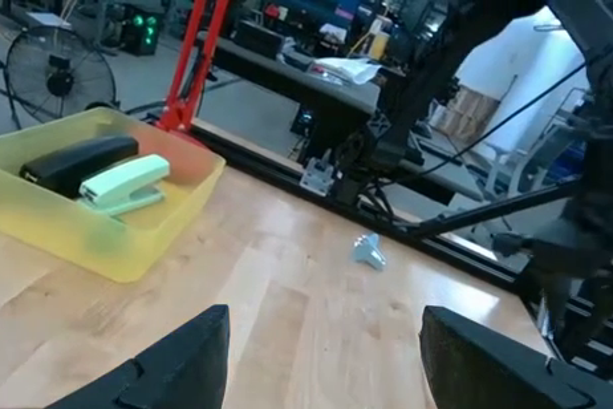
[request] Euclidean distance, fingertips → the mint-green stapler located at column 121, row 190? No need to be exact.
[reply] The gap is 43cm.
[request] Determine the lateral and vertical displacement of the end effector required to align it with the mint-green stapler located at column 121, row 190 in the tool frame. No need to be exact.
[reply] Shift 19cm left and 5cm down.
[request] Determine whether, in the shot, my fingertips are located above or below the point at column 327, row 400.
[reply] The fingertips appear above the point at column 327, row 400 in the shot.
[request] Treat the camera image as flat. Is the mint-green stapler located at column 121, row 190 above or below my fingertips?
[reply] In the camera image, the mint-green stapler located at column 121, row 190 is above the fingertips.
